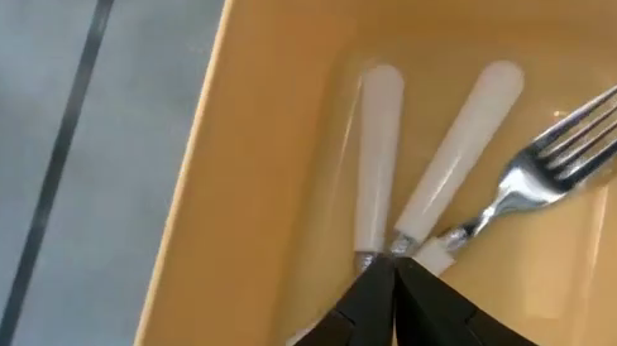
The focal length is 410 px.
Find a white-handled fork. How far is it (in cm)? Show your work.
Location: (549, 169)
Edges: (512, 159), (551, 204)
Size in pixels = √((551 − 512)² + (204 − 159)²) = 60 px
Real size ≈ 2.3 cm
Depth = focal length × real size ÷ size in pixels = 410 × 2.3 ÷ 60 = 15.7 cm
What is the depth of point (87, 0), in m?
0.248
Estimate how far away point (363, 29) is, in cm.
18.3
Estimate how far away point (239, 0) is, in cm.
12.8
